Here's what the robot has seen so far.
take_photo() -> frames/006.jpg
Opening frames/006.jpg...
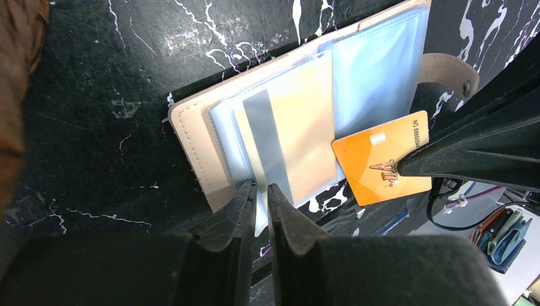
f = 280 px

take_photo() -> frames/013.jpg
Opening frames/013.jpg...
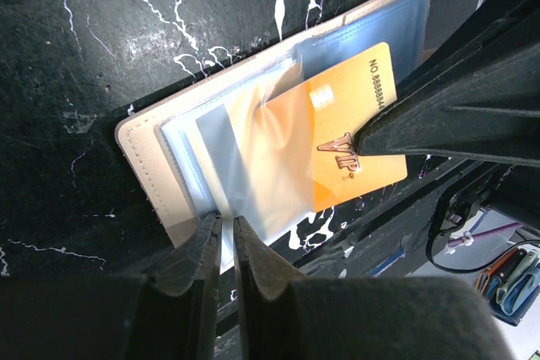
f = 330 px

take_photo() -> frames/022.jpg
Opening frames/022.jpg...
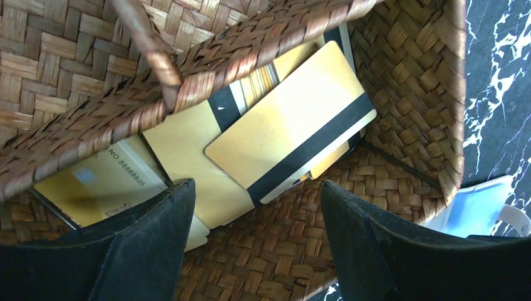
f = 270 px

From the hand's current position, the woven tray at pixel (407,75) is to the right.
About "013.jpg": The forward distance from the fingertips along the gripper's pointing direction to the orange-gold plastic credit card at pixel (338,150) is 27 mm.
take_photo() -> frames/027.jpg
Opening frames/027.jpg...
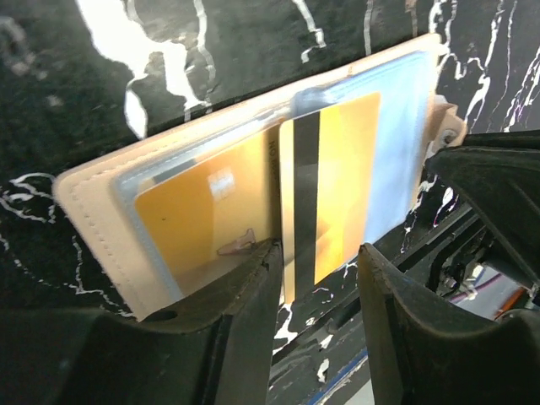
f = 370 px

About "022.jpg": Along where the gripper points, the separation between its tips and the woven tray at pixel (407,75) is 25 mm.
